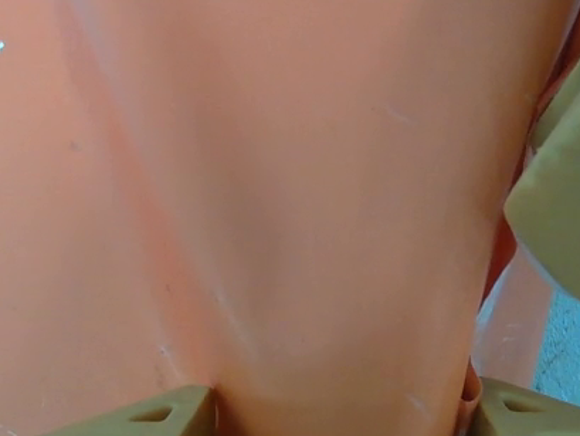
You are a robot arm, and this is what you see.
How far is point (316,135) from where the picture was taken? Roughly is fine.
Around 9 cm
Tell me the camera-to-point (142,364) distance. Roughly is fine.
Around 10 cm
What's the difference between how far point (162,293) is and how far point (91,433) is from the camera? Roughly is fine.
Around 2 cm
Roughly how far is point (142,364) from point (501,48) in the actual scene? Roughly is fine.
Around 8 cm
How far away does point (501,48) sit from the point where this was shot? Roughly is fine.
Around 8 cm
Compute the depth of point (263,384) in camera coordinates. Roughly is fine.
Around 8 cm
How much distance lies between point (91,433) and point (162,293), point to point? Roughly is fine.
Around 3 cm
